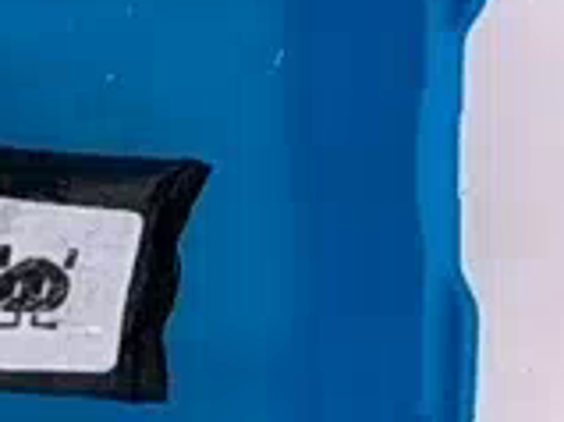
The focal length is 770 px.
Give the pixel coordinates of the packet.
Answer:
[26, 281]

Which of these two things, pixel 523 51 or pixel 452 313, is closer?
pixel 452 313

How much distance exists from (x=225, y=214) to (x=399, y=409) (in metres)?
0.090

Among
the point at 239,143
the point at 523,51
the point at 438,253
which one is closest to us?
the point at 438,253

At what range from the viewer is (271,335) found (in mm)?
299

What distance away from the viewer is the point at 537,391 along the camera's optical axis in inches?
14.56

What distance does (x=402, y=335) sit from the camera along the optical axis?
0.256 meters

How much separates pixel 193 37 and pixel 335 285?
10.1cm

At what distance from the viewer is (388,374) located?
0.264 meters

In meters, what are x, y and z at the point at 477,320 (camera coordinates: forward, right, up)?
(0.249, 0.059, -0.034)

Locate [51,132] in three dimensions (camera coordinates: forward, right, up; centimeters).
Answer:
(25.0, -7.7, 2.6)

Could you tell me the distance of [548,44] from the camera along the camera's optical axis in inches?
13.09

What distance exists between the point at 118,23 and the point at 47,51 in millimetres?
26

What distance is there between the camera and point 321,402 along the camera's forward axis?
29.7 centimetres

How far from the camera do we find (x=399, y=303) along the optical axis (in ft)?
0.835

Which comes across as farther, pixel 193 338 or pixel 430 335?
pixel 193 338

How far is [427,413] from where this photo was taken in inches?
9.96

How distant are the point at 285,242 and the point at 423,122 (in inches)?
3.15
